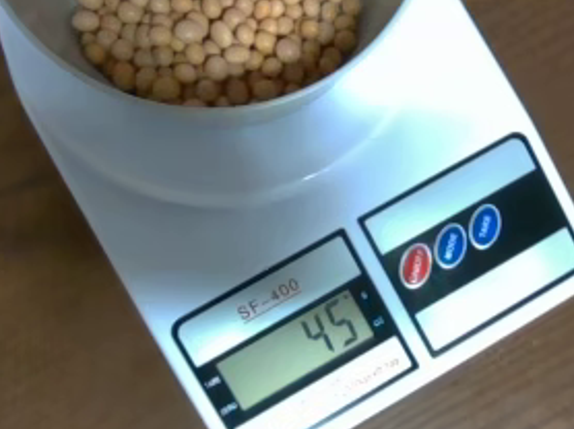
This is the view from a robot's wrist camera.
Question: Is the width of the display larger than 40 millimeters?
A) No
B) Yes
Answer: A)

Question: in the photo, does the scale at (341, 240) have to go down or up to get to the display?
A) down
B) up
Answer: A)

